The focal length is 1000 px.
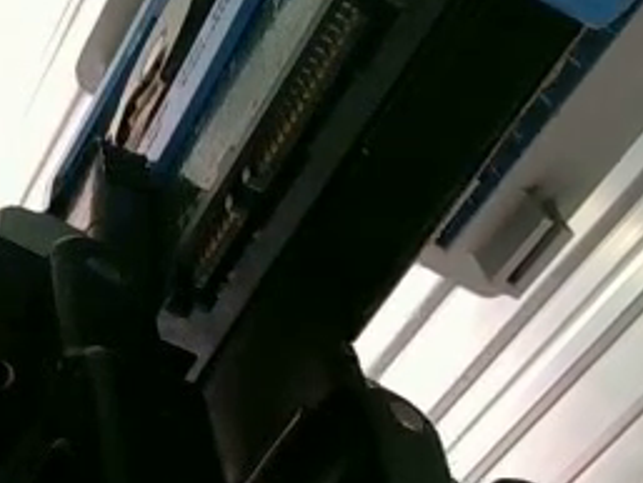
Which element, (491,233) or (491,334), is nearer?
(491,233)

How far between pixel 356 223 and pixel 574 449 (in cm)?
41.8

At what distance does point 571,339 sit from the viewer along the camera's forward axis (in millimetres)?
476

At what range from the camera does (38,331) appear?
0.11m

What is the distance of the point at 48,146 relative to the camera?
1.322 ft

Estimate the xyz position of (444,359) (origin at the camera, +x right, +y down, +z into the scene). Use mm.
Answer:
(55, 55, 474)

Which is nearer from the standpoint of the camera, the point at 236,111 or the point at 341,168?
the point at 341,168

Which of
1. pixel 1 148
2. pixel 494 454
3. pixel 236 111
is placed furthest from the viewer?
pixel 494 454

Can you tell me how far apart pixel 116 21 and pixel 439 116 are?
0.952ft

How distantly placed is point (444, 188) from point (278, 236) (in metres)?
0.02

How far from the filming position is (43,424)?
95mm

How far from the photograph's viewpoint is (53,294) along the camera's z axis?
10.8 centimetres

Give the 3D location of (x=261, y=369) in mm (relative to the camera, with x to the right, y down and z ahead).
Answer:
(-8, 16, 125)

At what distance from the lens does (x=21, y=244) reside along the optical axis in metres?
0.12

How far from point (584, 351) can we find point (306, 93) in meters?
0.39

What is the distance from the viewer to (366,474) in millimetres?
116

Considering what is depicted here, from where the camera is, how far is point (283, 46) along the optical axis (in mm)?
126

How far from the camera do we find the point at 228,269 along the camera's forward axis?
0.12 meters

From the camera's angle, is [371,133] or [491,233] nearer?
[371,133]

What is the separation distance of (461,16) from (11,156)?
0.33 metres

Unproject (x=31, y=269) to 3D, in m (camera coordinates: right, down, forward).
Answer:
(-0.034, 0.003, 0.113)

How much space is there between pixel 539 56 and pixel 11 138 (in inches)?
12.80

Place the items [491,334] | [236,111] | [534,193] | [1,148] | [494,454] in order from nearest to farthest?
[236,111], [1,148], [534,193], [491,334], [494,454]
